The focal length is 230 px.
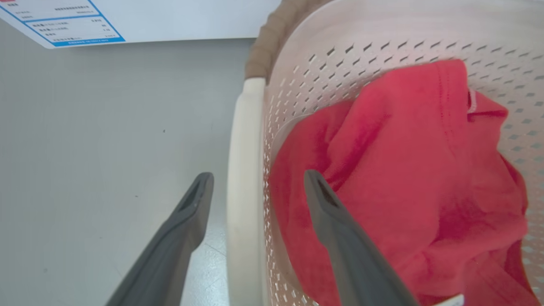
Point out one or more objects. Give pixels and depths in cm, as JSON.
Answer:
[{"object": "red garment", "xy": [408, 169], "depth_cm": 14.7}, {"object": "floor", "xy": [81, 169], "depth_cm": 21.8}]

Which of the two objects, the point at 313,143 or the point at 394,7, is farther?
the point at 313,143

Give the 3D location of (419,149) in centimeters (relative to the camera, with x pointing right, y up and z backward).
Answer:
(9.6, 0.3, -15.2)

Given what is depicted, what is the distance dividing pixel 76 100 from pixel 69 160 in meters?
0.063

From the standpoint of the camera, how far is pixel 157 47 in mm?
233

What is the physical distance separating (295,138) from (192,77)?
5.17 inches

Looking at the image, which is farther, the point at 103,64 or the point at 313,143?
the point at 103,64

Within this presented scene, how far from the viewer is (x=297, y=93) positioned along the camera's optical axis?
166 mm

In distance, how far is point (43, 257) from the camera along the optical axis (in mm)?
208

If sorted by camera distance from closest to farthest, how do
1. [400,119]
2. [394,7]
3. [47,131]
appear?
1. [394,7]
2. [400,119]
3. [47,131]

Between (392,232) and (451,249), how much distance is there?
3.4cm

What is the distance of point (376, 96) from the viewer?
0.527 ft

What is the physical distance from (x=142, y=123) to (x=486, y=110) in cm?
29.9

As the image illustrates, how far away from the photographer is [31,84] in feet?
0.715

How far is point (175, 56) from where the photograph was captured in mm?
233

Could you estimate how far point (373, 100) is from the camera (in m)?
0.161

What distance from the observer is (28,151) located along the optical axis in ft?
0.705

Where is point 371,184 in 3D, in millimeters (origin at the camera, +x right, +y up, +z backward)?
(64, -21, -150)
